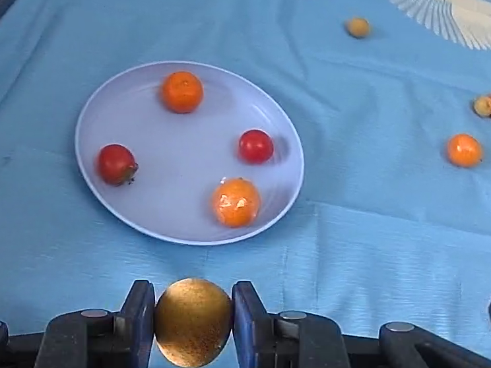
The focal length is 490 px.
Question: If the robot must push one through a tight opening, which is the safer choice, the orange located at x=236, y=198 or the plate located at x=185, y=153?
Answer: The orange.

Question: In a camera coordinate system whose z axis points into the scene, would the orange located at x=236, y=198 sit at a higher z than the speckled yellow-brown round fruit located at x=193, y=314?
Answer: Yes.

Question: Making a collage where they overlap and the real depth order is kept, which of the speckled yellow-brown round fruit located at x=193, y=314 or the orange located at x=236, y=198 goes behind?
Answer: The orange.

Question: If a claw at its widest opening fit the plate located at x=185, y=153 with no room to spare, could it pick up the orange located at x=236, y=198?
Answer: Yes.

